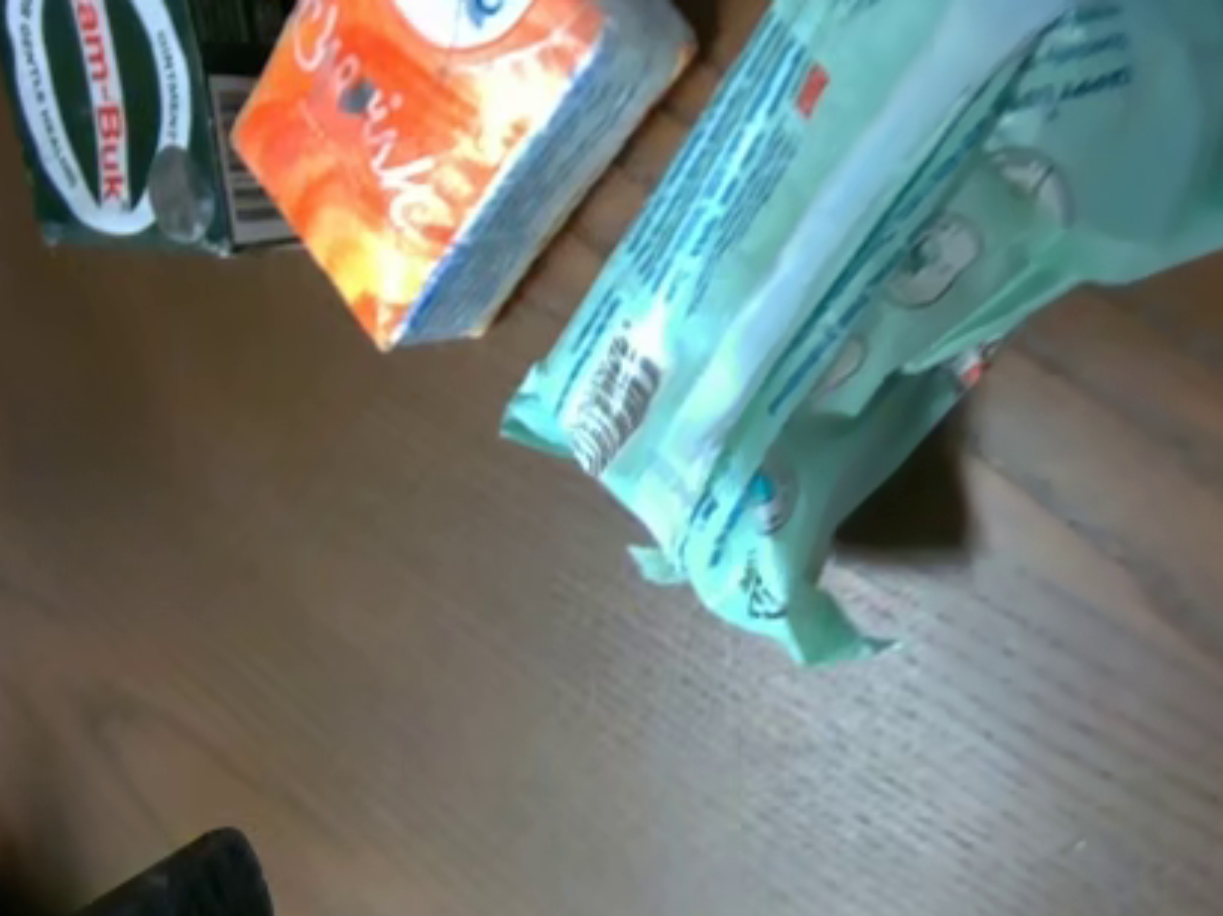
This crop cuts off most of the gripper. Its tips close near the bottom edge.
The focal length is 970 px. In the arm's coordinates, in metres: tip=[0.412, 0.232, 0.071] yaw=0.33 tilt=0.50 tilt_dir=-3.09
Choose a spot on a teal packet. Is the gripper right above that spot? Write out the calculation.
Teal packet: at (915, 269)
Going straight down, the gripper lands at: (950, 614)
Gap right in the picture: about 0.002 m
Gap up in the picture: about 0.058 m
Picture right, in the arm's axes = (cos(yaw), sin(yaw)) = (cos(0.33), sin(0.33)) = (0.946, 0.324)
Picture up, in the arm's axes = (-sin(yaw), cos(yaw)) = (-0.324, 0.946)
Move = gap right * picture right + gap up * picture up = 0.002 * (0.946, 0.324) + 0.058 * (-0.324, 0.946) = (-0.017, 0.056) m
Target = tip + move = (0.412, 0.232) + (-0.017, 0.056) = (0.395, 0.288) m
Distance to move = sqrt((-0.017)^2 + 0.056^2) = 0.059 m
Lined up (within 0.02 m)? 0.059 >= 0.02, so no
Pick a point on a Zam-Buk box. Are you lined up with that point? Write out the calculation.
Zam-Buk box: at (111, 120)
Going straight down, the gripper lands at: (950, 614)
Gap right in the picture: about -0.165 m
Gap up in the picture: about 0.083 m
Picture right, in the arm's axes = (cos(yaw), sin(yaw)) = (cos(0.33), sin(0.33)) = (0.946, 0.324)
Picture up, in the arm's axes = (-sin(yaw), cos(yaw)) = (-0.324, 0.946)
Move = gap right * picture right + gap up * picture up = -0.165 * (0.946, 0.324) + 0.083 * (-0.324, 0.946) = (-0.183, 0.025) m
Target = tip + move = (0.412, 0.232) + (-0.183, 0.025) = (0.229, 0.257) m
Distance to move = sqrt((-0.183)^2 + 0.025^2) = 0.185 m
Lined up (within 0.02 m)? 0.185 >= 0.02, so no
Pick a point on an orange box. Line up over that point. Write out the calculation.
Orange box: at (441, 150)
Going straight down, the gripper lands at: (950, 614)
Gap right in the picture: about -0.075 m
Gap up in the picture: about 0.073 m
Picture right, in the arm's axes = (cos(yaw), sin(yaw)) = (cos(0.33), sin(0.33)) = (0.946, 0.324)
Picture up, in the arm's axes = (-sin(yaw), cos(yaw)) = (-0.324, 0.946)
Move = gap right * picture right + gap up * picture up = -0.075 * (0.946, 0.324) + 0.073 * (-0.324, 0.946) = (-0.095, 0.045) m
Target = tip + move = (0.412, 0.232) + (-0.095, 0.045) = (0.317, 0.277) m
Distance to move = sqrt((-0.095)^2 + 0.045^2) = 0.105 m
Lined up already (within 0.02 m)? 0.105 >= 0.02, so no
